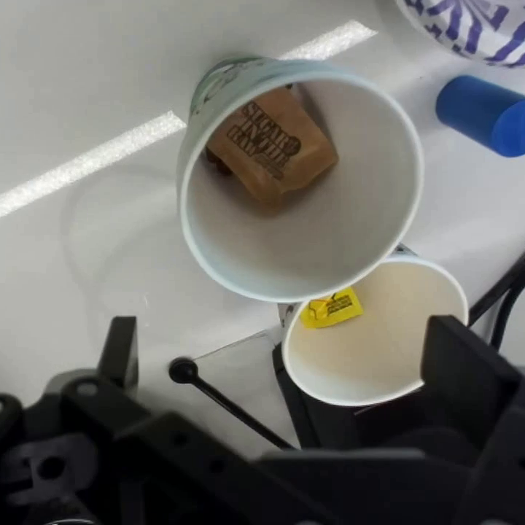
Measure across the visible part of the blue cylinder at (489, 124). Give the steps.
True size ≈ 3.1 cm
Endpoints: (482, 145), (502, 86)
Size in the image = √((502 - 482)² + (145 - 86)²) = 62 px
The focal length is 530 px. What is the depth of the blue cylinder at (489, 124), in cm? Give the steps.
Distance from the camera = focal length × true size / size in the image = 530 × 3.1 / 62 = 26.5 cm
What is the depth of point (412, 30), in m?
0.291
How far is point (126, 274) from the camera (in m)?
0.358
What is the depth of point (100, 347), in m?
0.388
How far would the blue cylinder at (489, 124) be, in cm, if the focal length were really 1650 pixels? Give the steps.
Distance from the camera = focal length × true size / size in the image = 1650 × 3.1 / 62 = 82.5 cm
